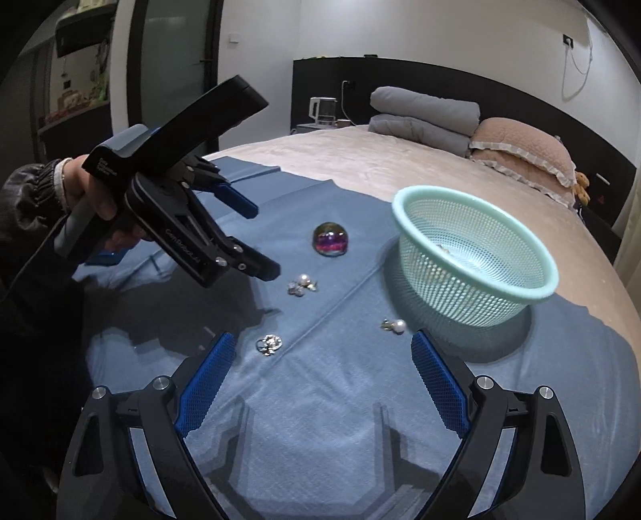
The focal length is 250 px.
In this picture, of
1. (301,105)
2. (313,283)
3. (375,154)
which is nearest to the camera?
(313,283)

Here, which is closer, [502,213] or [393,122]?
[502,213]

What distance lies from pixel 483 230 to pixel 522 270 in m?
0.08

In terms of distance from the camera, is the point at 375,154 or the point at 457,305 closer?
the point at 457,305

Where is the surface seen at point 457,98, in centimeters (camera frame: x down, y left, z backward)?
(-109.6, -90.3, -112.9)

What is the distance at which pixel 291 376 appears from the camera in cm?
16.8

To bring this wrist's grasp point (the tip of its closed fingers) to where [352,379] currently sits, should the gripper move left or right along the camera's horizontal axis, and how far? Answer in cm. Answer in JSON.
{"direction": "right", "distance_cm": 2.4}

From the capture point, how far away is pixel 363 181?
0.48 metres

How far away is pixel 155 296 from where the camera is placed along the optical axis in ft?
0.70

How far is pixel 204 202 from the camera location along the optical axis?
1.270ft

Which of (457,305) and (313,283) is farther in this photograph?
(313,283)

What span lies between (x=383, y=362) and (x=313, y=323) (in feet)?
0.22

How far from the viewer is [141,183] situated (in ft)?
0.30

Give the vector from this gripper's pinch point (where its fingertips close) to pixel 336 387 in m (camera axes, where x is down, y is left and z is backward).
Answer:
(0.051, -0.012, -0.034)

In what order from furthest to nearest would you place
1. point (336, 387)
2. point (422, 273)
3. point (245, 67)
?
point (245, 67) → point (422, 273) → point (336, 387)

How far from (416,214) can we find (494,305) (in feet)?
0.51

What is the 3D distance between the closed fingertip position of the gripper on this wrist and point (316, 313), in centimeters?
8.7

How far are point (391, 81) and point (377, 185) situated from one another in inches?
59.12

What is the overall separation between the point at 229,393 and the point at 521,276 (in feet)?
1.06

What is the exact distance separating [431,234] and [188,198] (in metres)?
0.29

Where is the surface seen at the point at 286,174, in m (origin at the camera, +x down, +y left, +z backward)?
(-0.198, 0.068, -0.499)

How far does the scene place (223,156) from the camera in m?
0.65

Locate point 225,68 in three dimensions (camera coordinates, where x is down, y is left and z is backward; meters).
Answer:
(-1.437, 0.668, -1.259)

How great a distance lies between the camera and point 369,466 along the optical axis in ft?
0.38

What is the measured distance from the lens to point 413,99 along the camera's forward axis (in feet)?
3.39

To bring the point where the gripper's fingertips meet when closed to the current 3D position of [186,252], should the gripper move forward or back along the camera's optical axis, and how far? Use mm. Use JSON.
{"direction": "back", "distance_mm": 20}

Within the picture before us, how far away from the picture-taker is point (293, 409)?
0.486ft
